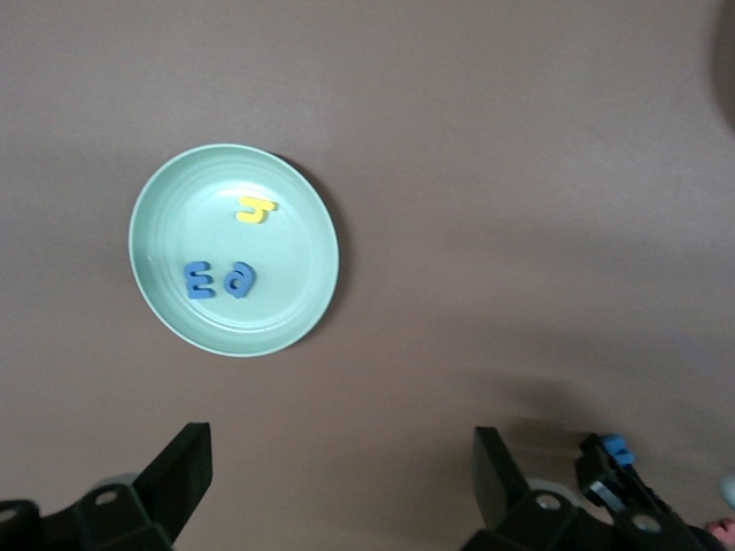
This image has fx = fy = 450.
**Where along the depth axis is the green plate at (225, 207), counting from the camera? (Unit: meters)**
Around 0.423 meters

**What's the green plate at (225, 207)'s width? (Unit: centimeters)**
Around 19.8 centimeters

